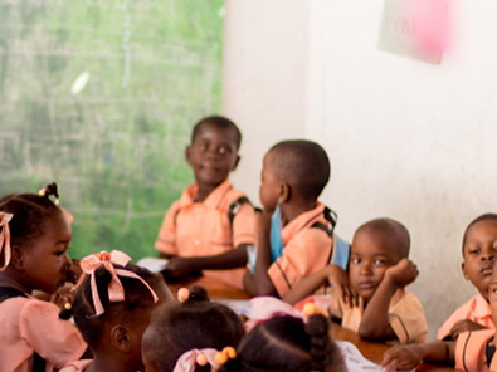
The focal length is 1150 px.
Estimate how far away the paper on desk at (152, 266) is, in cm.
464.6
